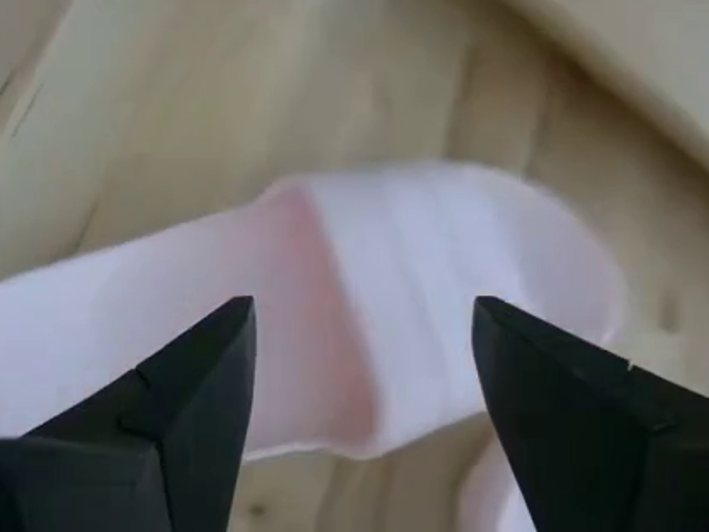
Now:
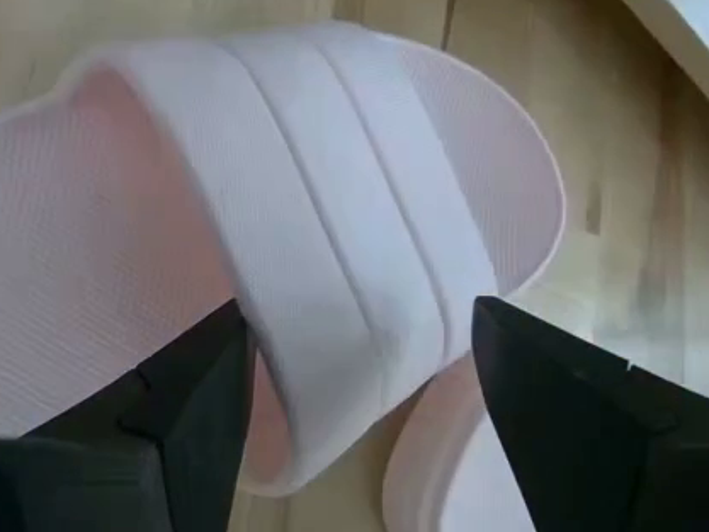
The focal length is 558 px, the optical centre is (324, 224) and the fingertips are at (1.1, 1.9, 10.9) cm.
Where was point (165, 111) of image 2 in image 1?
[325, 215]
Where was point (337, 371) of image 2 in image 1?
[421, 378]
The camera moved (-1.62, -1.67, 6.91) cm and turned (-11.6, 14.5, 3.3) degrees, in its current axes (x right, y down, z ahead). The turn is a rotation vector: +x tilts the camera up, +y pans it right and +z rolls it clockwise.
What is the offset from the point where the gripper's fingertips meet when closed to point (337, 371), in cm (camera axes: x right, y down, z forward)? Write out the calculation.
In image 1: (421, 378)
Lens distortion: small
With the camera's turn undone = (421, 378) rotated by (11.6, -14.5, -3.3) degrees = (283, 258)
Parallax in y = 258 - 371 = -113 px
Pixels from centre = 258 - 224 = 34 px
Depth = (focal length * move down - pixels from centre * move ahead) / parallax = (558 * (-1.67) - 34 * 6.91) / (-113) = (-931.86 - 234.94) / (-113) = -1166.8 / (-113) = 10.3 cm
Right of the camera = (x - centre x) * depth / focal length = (337 - 324) * 10.3 / 558 = 0.2 cm
Down from the camera = (y - centre y) * depth / focal length = (371 - 224) * 10.3 / 558 = 2.7 cm
From the fingertips = (right, down, depth) - fingertips = (0.2, 2.7, 10.3) - (1.1, 1.9, 10.9) = (-0.9, 0.8, -0.6) cm
If I closed now, would that point be between the fingertips? yes
